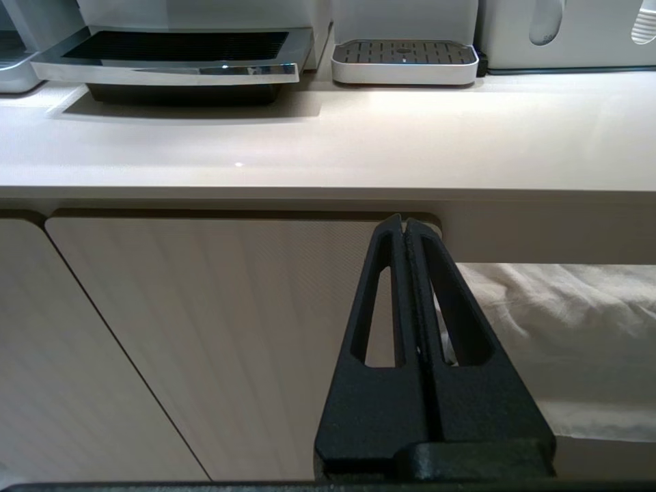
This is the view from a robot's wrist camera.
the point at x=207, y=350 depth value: 0.608 m.
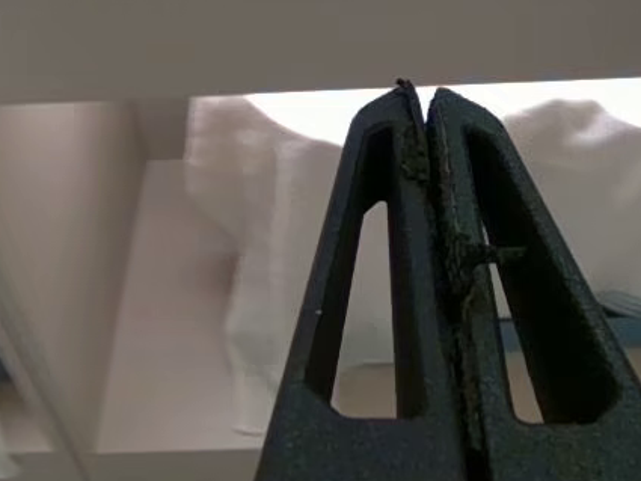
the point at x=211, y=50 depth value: 0.493 m.
